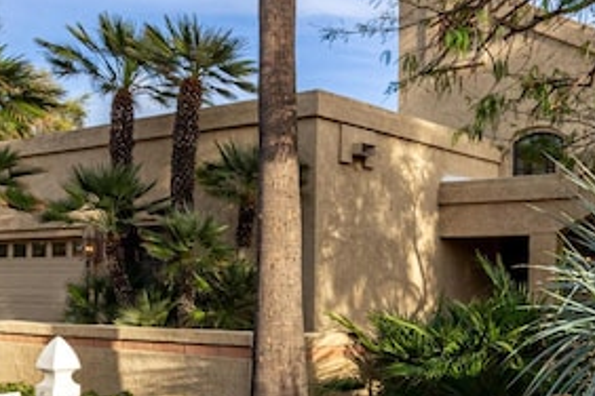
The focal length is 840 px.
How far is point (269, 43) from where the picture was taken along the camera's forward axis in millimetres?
7030

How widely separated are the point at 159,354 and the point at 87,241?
3.52 meters

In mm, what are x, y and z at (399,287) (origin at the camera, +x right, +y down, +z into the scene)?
(1574, 1380, 12797)

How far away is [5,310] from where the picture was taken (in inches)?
712

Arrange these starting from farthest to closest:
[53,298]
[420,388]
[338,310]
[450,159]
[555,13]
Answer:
[53,298]
[450,159]
[338,310]
[420,388]
[555,13]

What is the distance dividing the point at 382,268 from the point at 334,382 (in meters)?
3.84

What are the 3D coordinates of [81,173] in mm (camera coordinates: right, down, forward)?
(-2944, -312, 12388)

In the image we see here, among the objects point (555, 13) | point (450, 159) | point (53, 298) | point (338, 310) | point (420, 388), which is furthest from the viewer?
point (53, 298)

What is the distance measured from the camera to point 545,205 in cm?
1205

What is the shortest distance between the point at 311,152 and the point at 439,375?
492 centimetres

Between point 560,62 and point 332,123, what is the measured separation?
5366mm

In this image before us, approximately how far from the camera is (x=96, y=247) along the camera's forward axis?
41.2 ft

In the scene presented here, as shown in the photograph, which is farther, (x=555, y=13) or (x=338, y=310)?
(x=338, y=310)

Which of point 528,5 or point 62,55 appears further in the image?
point 62,55

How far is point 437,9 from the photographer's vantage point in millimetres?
8219

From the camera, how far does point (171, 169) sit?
13.2 m

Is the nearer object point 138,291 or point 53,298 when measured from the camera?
point 138,291

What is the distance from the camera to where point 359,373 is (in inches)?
362

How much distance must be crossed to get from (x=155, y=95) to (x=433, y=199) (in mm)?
4605

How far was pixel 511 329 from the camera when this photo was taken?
7.62 m

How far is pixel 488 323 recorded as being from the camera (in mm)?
7798

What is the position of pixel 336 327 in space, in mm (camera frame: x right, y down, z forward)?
(481, 1583, 10211)

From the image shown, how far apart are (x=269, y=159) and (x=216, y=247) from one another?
14.0ft
